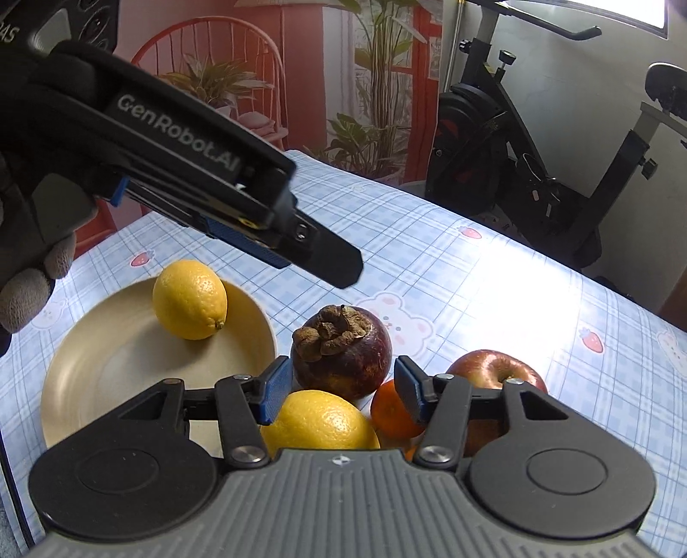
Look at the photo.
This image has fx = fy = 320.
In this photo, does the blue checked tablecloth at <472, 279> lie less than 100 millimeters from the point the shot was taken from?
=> nope
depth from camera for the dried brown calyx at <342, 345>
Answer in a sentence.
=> Seen from the camera, the dried brown calyx at <342, 345> lies at a depth of 16.2 centimeters.
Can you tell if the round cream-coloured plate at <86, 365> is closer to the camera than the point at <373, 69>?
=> yep
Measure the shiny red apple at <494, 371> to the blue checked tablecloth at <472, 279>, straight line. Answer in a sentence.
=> Taking depth into account, the shiny red apple at <494, 371> and the blue checked tablecloth at <472, 279> are 15.1 centimeters apart.
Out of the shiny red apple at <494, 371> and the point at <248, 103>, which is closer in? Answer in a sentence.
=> Between the shiny red apple at <494, 371> and the point at <248, 103>, the one that comes first in depth is the shiny red apple at <494, 371>.
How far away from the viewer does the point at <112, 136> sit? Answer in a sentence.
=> Seen from the camera, the point at <112, 136> lies at a depth of 5.0 centimeters.
